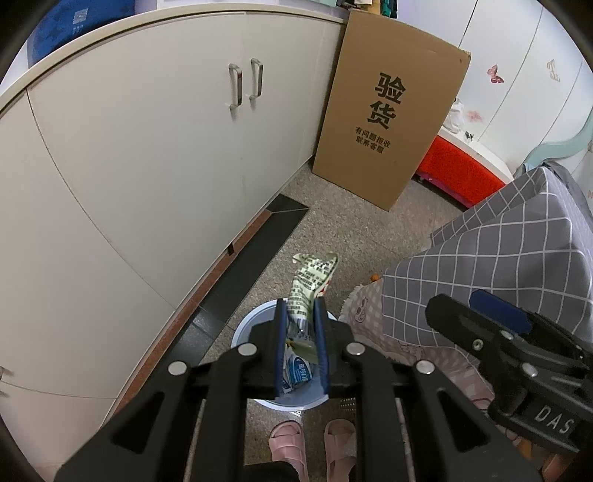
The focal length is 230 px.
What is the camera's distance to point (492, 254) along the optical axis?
0.191 meters

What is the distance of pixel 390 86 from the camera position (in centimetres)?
60.7

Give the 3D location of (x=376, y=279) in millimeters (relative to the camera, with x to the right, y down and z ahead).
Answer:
(299, 118, 830)

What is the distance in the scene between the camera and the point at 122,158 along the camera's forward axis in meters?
0.241

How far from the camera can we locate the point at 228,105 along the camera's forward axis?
387 mm

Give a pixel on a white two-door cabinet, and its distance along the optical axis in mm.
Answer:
(156, 148), 293 mm

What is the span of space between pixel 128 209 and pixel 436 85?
92.3cm

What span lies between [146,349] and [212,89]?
68.6 cm

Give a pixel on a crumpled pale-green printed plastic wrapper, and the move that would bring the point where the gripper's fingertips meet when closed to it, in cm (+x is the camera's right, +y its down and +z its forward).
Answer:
(313, 282), offset (0.9, -1.6, -0.5)

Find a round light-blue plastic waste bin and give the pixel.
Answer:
(247, 326)

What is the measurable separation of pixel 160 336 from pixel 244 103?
0.686 m

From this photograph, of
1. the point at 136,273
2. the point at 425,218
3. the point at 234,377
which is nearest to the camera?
the point at 234,377

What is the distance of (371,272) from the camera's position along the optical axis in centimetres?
85.4

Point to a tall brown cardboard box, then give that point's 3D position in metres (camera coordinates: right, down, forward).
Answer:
(389, 111), at (0.340, -0.507, 0.690)

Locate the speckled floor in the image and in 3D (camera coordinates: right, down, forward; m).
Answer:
(352, 230), at (0.231, -0.075, 0.950)

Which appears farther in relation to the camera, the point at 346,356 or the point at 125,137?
the point at 125,137

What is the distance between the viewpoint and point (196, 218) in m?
0.508

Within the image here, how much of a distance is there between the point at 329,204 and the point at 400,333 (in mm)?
740

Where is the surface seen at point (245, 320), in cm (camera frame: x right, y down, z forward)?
(-11.0, 15.1, 45.2)

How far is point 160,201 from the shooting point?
0.366 meters

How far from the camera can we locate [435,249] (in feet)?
0.972

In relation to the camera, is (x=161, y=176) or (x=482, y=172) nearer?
(x=161, y=176)
